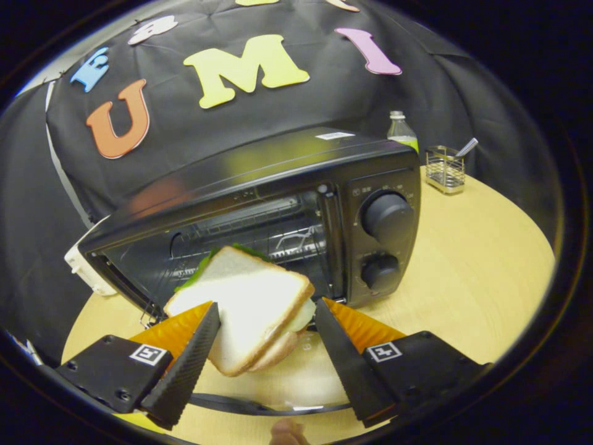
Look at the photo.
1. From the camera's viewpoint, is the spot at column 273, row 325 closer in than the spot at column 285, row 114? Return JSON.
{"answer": true}
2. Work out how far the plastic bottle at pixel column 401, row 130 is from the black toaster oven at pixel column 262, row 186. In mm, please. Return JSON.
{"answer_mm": 322}
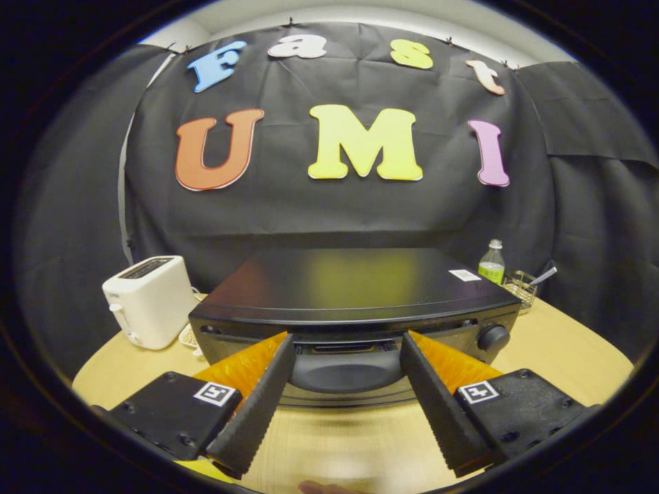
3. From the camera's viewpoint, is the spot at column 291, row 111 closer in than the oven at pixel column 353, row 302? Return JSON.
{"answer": false}
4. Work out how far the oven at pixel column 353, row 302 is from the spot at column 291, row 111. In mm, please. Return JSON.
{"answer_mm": 679}
